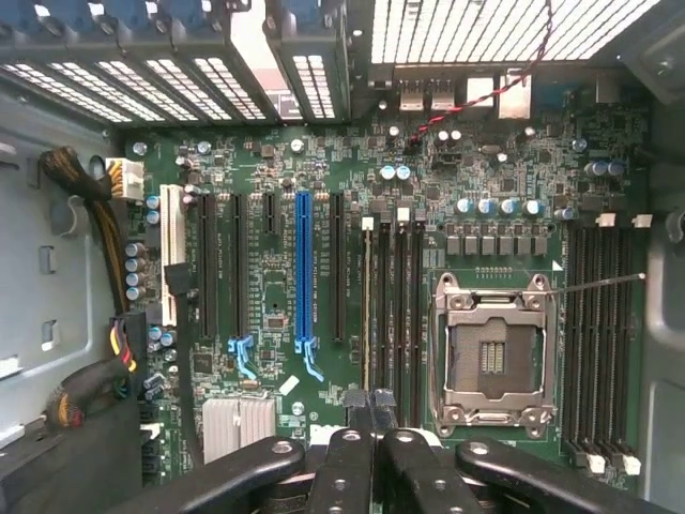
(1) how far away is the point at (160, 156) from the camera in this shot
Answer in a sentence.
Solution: The point at (160, 156) sits 26.8 cm from the camera.
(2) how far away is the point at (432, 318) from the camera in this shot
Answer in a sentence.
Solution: The point at (432, 318) sits 25.8 cm from the camera.
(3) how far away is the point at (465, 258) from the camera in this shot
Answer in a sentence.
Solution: The point at (465, 258) sits 26.1 cm from the camera.
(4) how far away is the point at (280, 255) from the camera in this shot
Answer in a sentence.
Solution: The point at (280, 255) sits 26.8 cm from the camera.
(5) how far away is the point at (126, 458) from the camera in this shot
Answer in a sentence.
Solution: The point at (126, 458) sits 23.8 cm from the camera.
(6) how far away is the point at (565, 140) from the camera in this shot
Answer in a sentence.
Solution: The point at (565, 140) sits 25.6 cm from the camera.
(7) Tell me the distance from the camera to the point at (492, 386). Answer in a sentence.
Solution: Seen from the camera, the point at (492, 386) lies at a depth of 26.1 cm.
